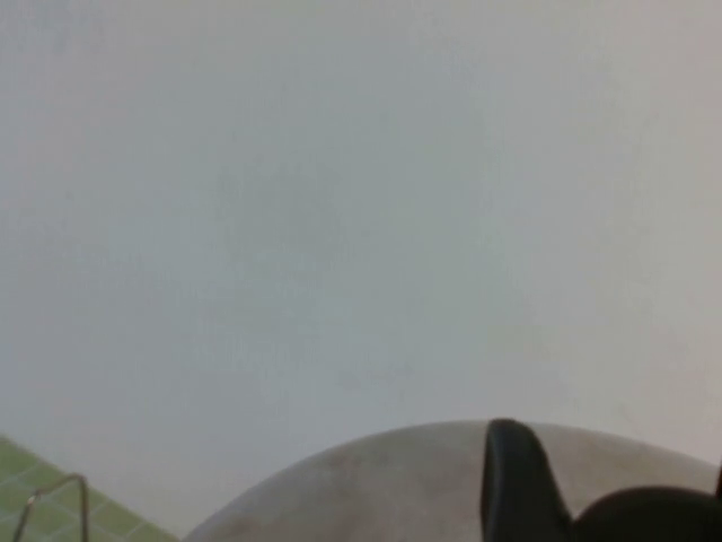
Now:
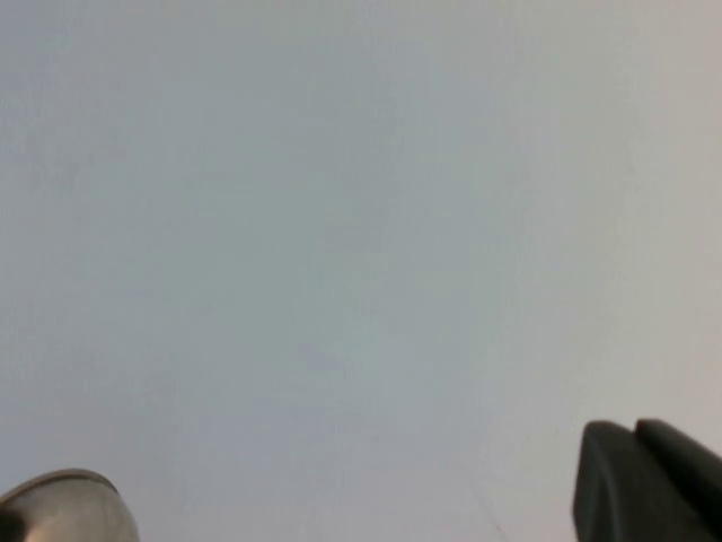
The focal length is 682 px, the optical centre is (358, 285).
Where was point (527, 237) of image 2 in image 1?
out of view
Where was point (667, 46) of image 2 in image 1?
out of view
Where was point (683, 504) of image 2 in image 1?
on the gripper
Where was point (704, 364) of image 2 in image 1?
out of view
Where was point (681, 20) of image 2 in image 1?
out of view
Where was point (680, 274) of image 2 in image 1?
out of view
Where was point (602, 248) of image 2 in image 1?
out of view
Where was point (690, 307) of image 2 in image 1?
out of view
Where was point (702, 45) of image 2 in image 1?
out of view
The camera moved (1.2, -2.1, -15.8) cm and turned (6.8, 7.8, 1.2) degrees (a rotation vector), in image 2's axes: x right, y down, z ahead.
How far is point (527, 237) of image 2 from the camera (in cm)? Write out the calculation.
Same point in image 1: out of view, so can't triangulate
Estimated depth ≈ 48.7 cm
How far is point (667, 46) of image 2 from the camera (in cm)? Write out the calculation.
Same point in image 1: out of view, so can't triangulate
Estimated depth ≈ 45.7 cm
